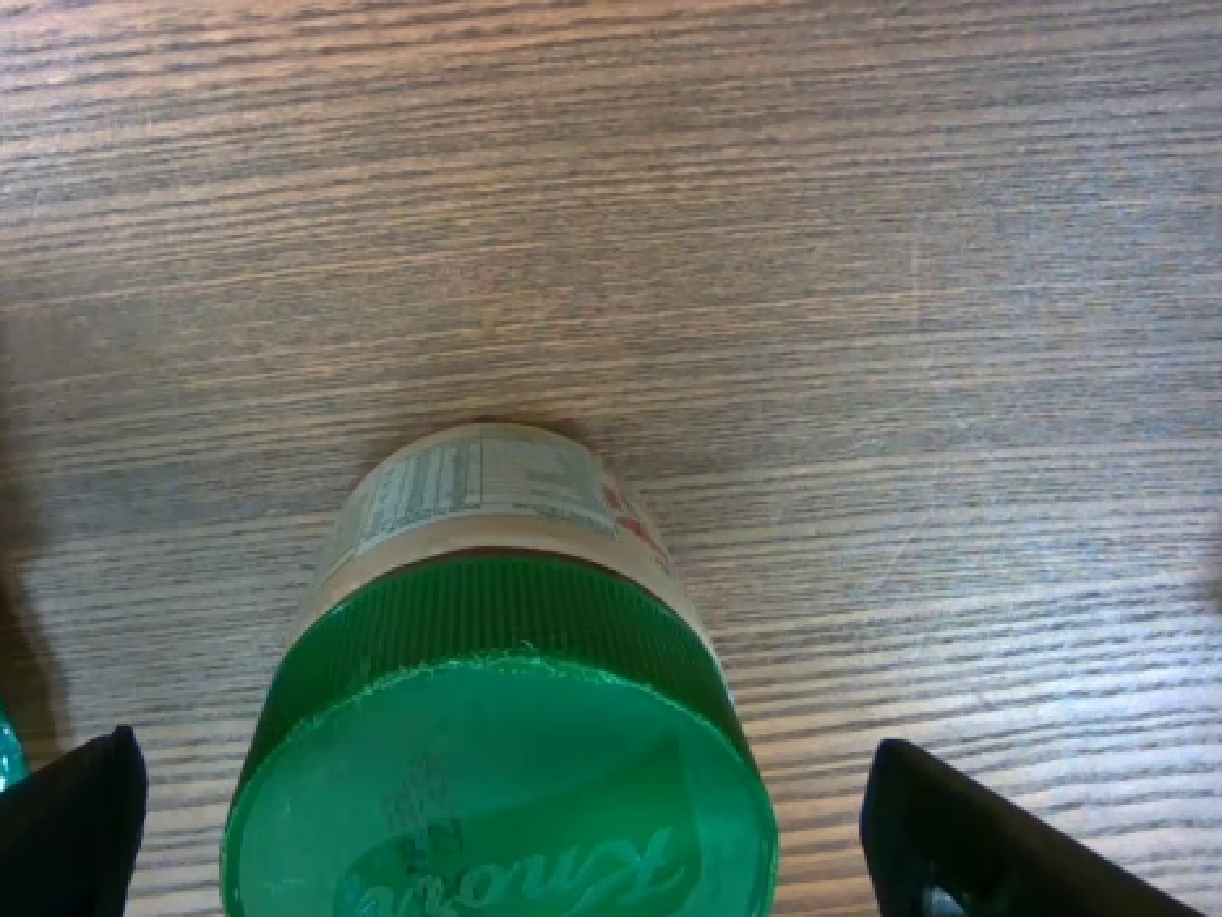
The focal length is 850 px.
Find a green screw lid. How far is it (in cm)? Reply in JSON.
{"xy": [492, 761], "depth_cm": 9.2}
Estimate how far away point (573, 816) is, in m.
0.09
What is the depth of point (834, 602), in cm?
18.1
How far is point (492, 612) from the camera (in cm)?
9.5
